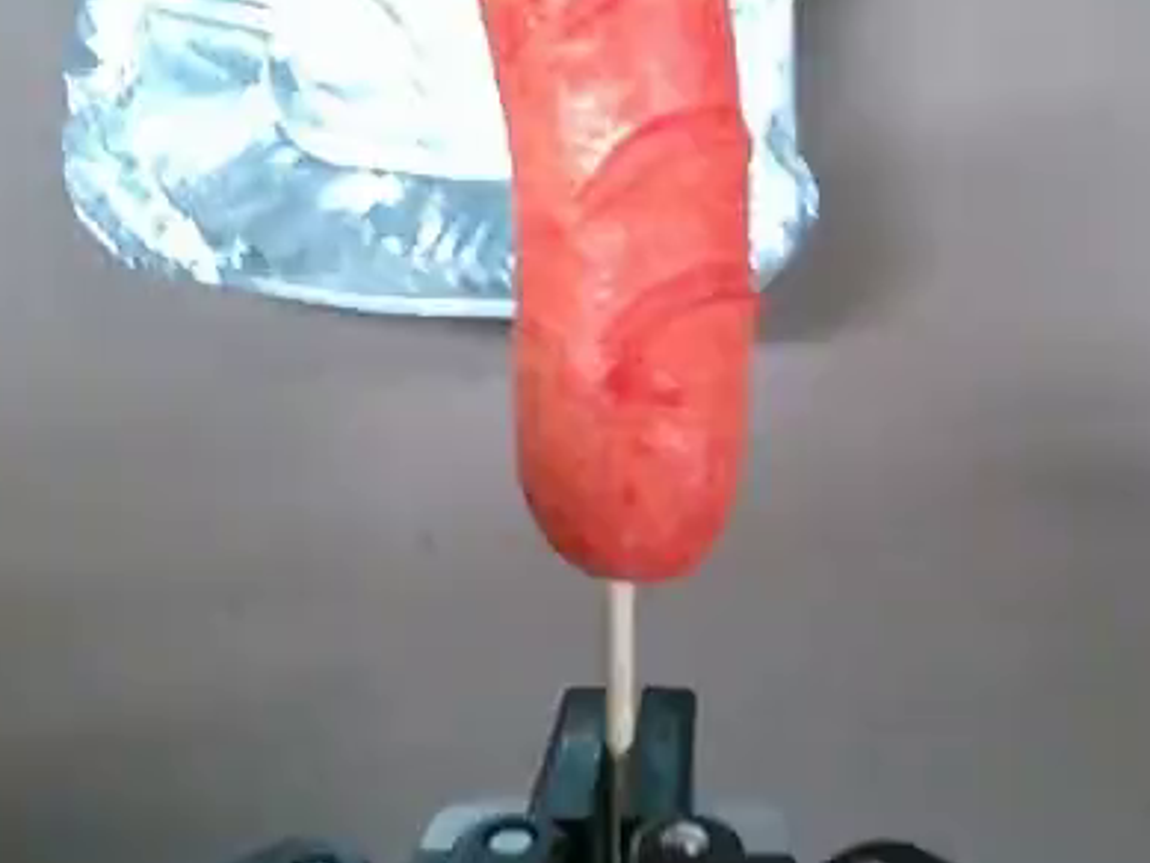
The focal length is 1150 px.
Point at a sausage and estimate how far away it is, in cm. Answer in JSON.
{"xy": [598, 125], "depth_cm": 11.2}
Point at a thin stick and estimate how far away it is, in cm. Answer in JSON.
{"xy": [625, 645], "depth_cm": 14.3}
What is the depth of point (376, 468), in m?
0.30
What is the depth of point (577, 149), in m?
0.11
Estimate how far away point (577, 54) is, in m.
0.11
